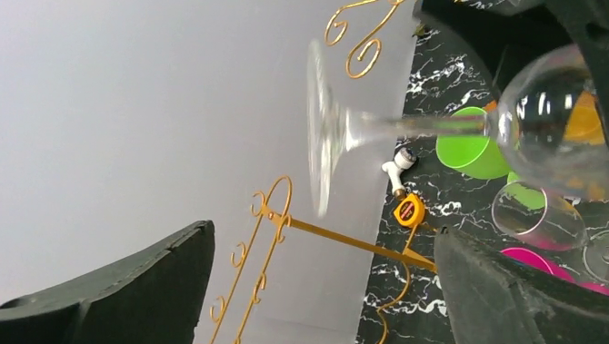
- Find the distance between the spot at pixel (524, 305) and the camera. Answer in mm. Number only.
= 78
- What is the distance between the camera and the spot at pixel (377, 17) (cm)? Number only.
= 89.2
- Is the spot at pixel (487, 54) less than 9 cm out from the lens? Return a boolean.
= false
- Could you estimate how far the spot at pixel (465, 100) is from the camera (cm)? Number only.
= 73.0
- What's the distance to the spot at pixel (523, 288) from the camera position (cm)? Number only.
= 8.1
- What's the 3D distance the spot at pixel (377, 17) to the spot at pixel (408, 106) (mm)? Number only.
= 215
